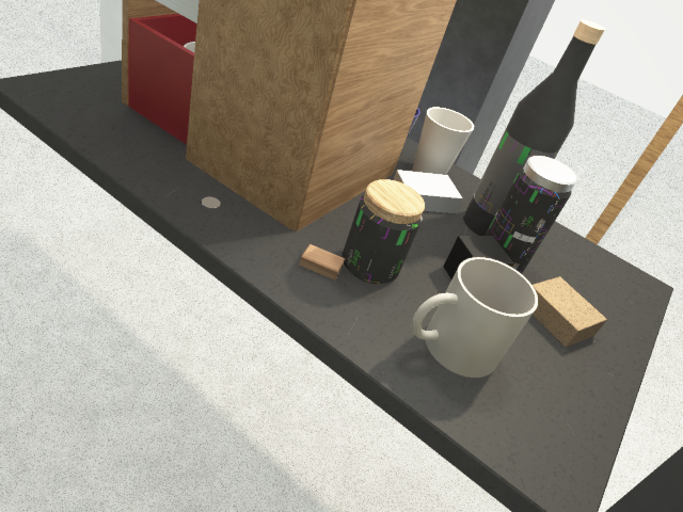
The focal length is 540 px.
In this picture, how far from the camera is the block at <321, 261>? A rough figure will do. Approximately 635 millimeters.
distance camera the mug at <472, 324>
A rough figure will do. The depth is 535 millimeters.
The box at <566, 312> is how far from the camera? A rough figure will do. Roughly 654 millimeters from the viewpoint.
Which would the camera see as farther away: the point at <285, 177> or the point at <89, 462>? The point at <89, 462> lies farther out.
